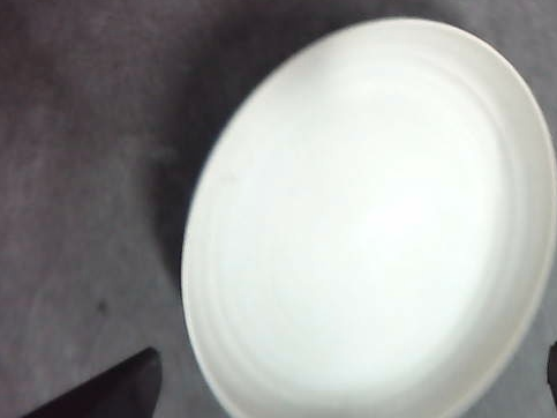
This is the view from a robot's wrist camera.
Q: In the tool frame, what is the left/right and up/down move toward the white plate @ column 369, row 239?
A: 0.5 cm to the right, 2.2 cm down
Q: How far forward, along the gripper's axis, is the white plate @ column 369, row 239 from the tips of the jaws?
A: 13.5 cm
